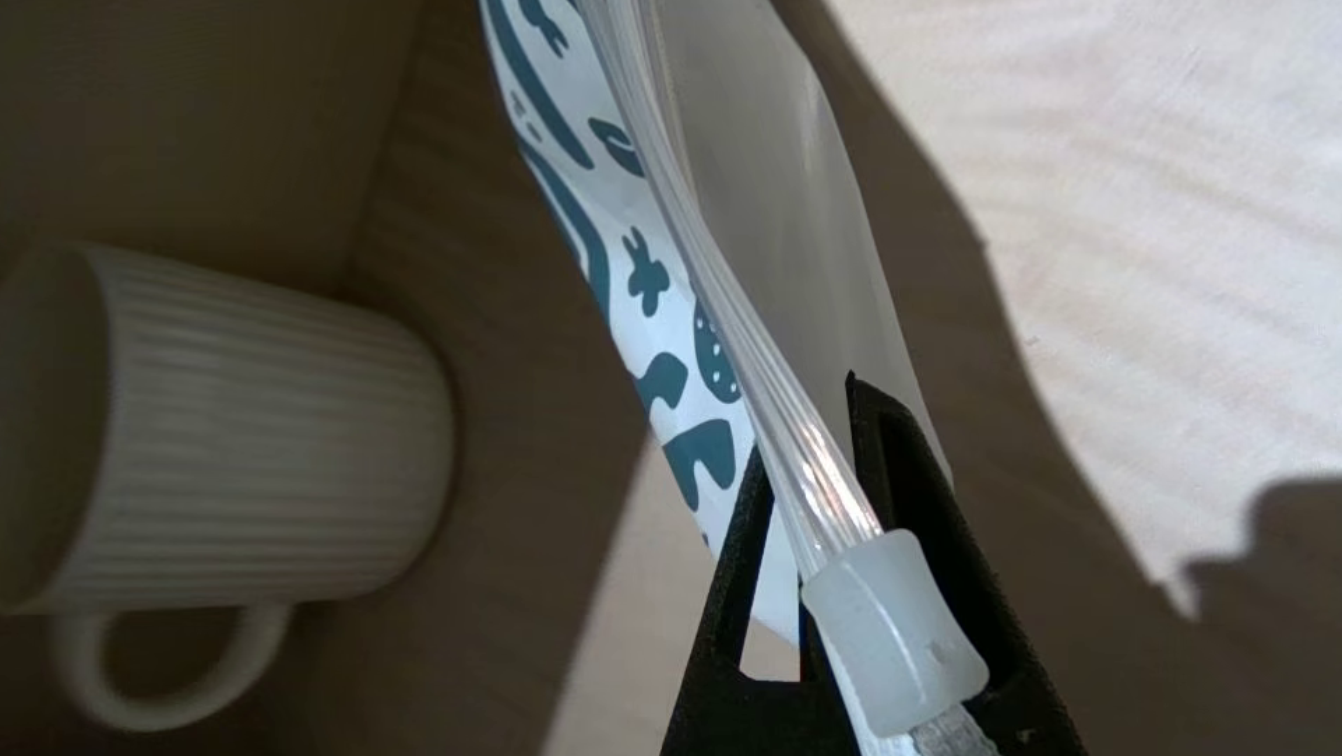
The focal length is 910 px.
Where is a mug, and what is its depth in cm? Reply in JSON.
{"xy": [205, 422], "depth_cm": 21.0}
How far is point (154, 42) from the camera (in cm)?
24.9
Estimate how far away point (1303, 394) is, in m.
0.163
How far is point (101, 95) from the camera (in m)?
0.244
